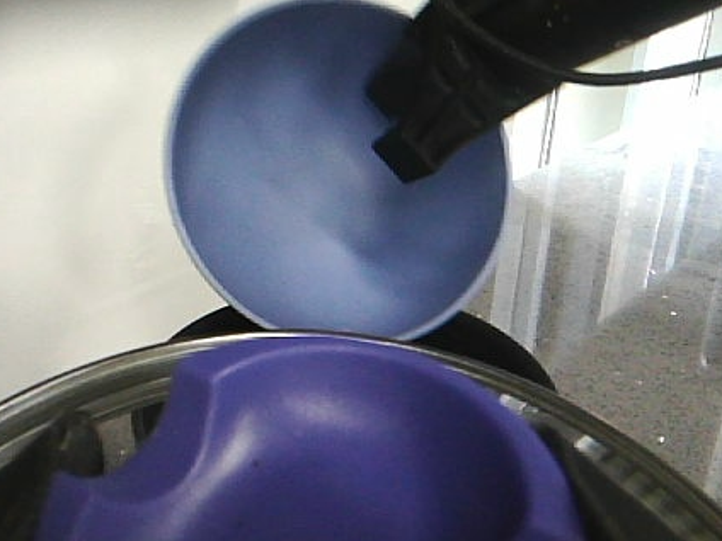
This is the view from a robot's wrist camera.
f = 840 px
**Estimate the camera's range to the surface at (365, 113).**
15.6 in

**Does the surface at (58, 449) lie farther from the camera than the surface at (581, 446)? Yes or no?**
no

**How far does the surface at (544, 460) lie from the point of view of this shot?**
3.9 in

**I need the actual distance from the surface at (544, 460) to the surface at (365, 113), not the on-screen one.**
12.3 in

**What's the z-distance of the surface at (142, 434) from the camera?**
7.1 in

